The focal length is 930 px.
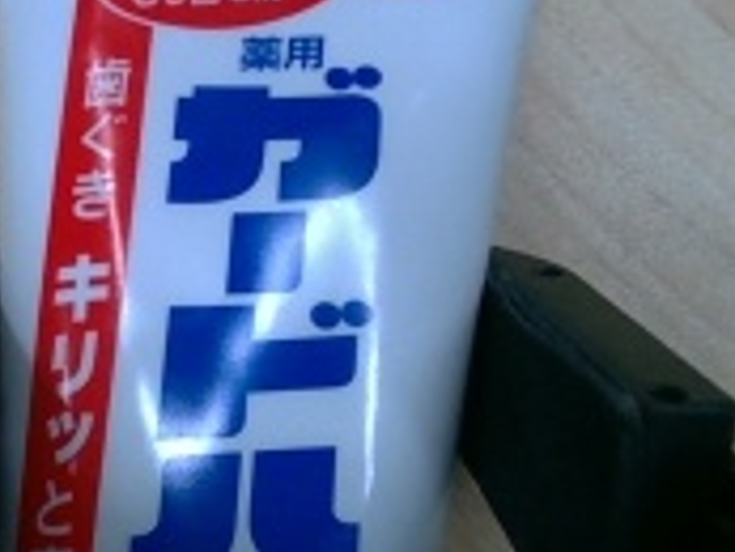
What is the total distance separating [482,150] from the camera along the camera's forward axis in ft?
0.280

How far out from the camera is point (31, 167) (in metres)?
0.075

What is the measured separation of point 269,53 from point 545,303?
33 millimetres

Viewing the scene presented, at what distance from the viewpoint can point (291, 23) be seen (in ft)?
0.255

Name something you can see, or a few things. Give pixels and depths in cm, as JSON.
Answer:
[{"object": "tube", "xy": [248, 290], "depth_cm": 7.8}]

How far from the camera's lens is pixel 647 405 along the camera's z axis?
72mm

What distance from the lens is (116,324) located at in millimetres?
76

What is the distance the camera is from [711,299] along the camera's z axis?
0.398 ft

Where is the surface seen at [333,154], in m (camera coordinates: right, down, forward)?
(-0.003, -0.010, 0.080)

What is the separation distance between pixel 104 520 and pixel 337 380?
0.91 inches

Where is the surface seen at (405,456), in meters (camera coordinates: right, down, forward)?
(0.003, 0.016, 0.084)

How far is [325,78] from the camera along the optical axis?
0.079 meters

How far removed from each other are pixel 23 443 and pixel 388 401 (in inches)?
1.25

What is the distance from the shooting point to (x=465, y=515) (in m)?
0.111
